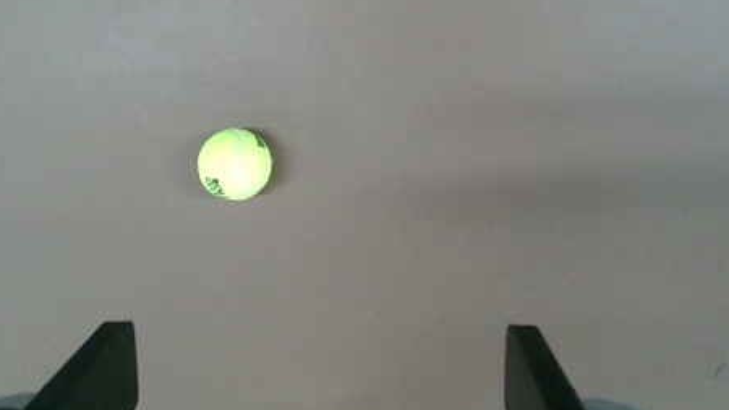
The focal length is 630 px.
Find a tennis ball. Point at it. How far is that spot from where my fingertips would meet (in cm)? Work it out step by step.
Where the fingertips would meet: pixel (320, 361), depth ≈ 16.4 cm
Tennis ball: pixel (234, 164), depth ≈ 57.8 cm
Ahead = object depth − fingertip depth = 57.8 − 16.4 = 41.4 cm
Right of the fingertips ≈ -10.5 cm
Down from the fingertips ≈ -2.5 cm
Total distance = √(ahead² + right² + down²) = √(41.4² + (-10.5)² + (-2.5)²) = 42.8 cm
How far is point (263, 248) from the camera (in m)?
0.642
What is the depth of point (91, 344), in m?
0.138
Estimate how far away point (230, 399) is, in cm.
66.0
